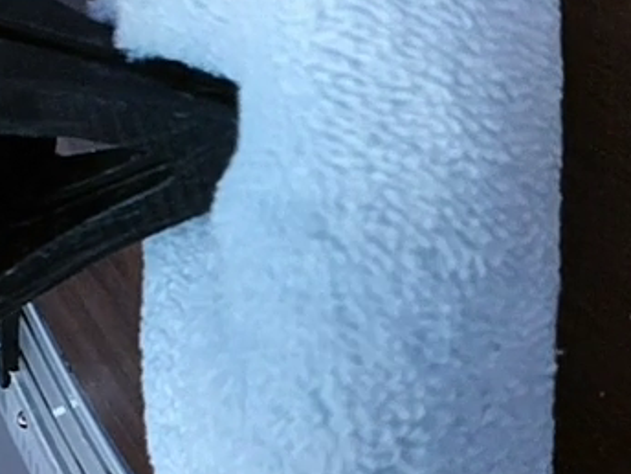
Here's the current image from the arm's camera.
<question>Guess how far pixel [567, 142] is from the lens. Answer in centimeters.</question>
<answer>Roughly 8.8 cm.</answer>
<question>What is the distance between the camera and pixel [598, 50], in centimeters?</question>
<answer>Approximately 8.2 cm.</answer>
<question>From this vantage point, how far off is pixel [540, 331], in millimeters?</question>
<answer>Maybe 77 mm.</answer>
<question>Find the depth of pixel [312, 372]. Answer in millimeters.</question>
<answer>I'd estimate 79 mm.</answer>
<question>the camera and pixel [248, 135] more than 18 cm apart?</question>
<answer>No.</answer>
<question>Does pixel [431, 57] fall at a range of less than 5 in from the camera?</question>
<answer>Yes.</answer>
